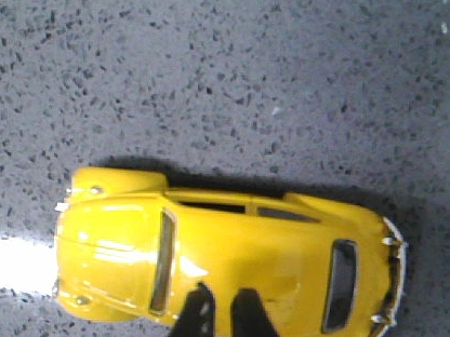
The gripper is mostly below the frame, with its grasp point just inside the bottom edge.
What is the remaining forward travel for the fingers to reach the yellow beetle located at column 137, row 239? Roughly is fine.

About 0.03 m

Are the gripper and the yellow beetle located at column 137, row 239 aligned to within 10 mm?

No

